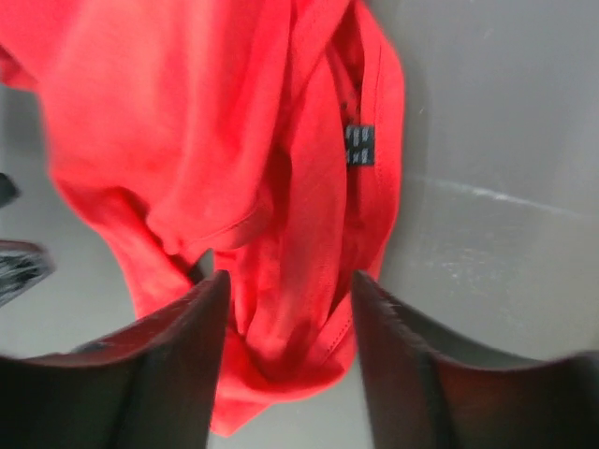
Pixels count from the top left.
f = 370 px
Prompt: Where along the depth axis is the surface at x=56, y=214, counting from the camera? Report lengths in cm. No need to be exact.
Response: 19

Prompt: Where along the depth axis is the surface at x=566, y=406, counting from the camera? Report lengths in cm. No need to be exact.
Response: 4

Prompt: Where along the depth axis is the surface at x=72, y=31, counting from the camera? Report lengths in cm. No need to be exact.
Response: 12

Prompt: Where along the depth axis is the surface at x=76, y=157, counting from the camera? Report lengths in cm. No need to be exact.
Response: 15

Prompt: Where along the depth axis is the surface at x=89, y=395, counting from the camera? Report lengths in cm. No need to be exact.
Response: 5

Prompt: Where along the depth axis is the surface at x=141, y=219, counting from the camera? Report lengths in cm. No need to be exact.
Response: 17

